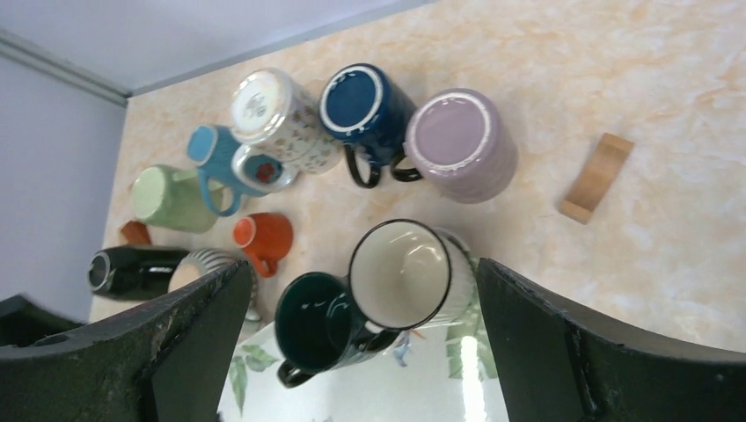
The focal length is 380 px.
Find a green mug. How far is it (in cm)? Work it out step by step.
Pixel: (171, 208)
Edges: (170, 228), (180, 170)
Apparent span = √((180 − 170)² + (228 − 170)²) = 59 px
Actual span ≈ 8.1 cm
Distance = focal length × actual span ÷ apparent span = 380 × 8.1 ÷ 59 = 52.2 cm
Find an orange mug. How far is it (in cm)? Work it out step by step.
Pixel: (262, 230)
Edges: (249, 215), (282, 258)
Apparent span = √((282 − 249)² + (258 − 215)²) = 54 px
Actual span ≈ 6.8 cm
Distance = focal length × actual span ÷ apparent span = 380 × 6.8 ÷ 54 = 47.9 cm
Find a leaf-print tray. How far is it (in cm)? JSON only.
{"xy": [428, 381], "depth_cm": 36.9}
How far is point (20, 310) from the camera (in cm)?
24.6
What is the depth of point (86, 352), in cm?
6.4
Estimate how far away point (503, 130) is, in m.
0.325
